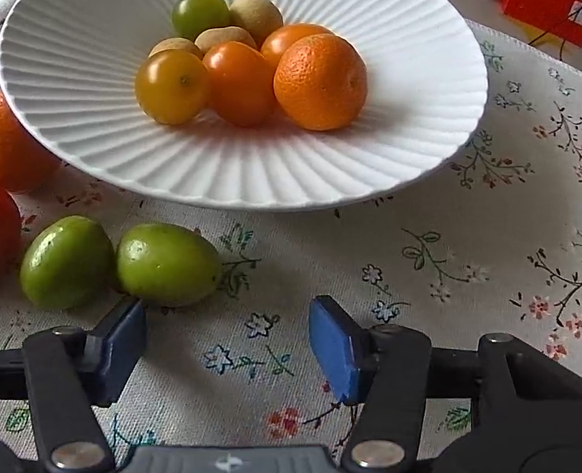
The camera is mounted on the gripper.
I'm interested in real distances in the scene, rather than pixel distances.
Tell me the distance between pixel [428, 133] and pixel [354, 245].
5.0 cm.
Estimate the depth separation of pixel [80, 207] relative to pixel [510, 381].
10.5 cm.
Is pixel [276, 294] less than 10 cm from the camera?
Nope.
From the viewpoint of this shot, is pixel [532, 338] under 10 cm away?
Nope.
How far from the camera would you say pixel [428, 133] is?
17.8 cm.
